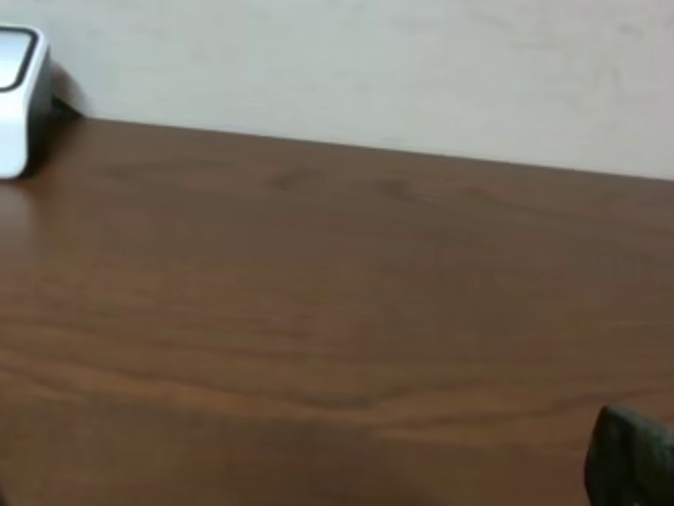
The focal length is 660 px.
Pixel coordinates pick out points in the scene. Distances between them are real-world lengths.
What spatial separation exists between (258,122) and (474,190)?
0.659 ft

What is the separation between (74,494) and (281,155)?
36.9cm

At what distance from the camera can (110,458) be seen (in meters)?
0.286

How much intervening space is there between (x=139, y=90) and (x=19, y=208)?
188 millimetres

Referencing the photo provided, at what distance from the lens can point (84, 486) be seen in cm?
27.1

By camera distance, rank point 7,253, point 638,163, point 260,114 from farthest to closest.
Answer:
1. point 638,163
2. point 260,114
3. point 7,253

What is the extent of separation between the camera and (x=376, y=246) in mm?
476

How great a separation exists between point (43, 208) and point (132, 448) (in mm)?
229

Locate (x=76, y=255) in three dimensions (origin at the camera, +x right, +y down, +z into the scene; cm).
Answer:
(-16.9, 0.2, 40.7)

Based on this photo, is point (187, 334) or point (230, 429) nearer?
point (230, 429)

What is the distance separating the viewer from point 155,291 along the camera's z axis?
391 millimetres

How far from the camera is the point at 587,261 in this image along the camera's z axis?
1.660 ft

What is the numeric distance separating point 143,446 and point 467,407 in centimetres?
16.6

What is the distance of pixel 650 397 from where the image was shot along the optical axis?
0.386 metres

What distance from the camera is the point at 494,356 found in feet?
1.291

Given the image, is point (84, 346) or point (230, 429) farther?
point (84, 346)

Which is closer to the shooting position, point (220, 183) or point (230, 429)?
point (230, 429)

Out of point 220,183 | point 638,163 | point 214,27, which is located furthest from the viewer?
point 638,163

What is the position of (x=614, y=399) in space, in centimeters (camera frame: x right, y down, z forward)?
(14.7, 7.8, 38.1)

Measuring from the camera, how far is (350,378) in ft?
1.172

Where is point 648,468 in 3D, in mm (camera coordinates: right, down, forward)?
(38, 27, 89)

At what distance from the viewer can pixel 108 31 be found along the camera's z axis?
552mm

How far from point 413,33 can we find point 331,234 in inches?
8.15
